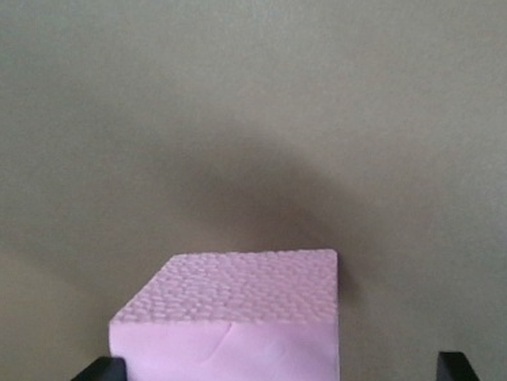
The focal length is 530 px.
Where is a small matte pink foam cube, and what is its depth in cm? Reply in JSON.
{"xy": [227, 339], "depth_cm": 13.4}
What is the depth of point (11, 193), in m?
0.188
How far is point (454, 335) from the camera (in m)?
0.196
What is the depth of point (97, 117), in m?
0.182
